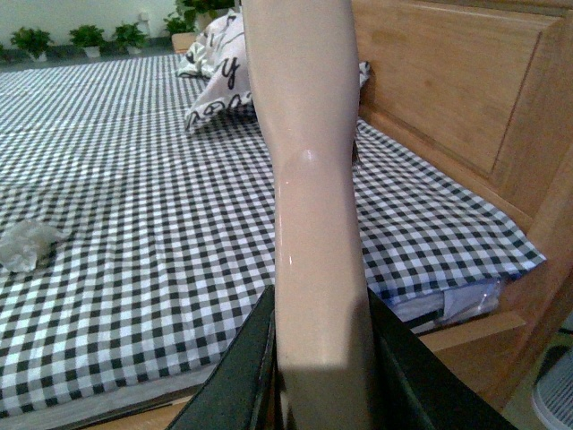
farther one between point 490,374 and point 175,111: point 175,111
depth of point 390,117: 29.0 inches
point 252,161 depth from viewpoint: 25.0 inches
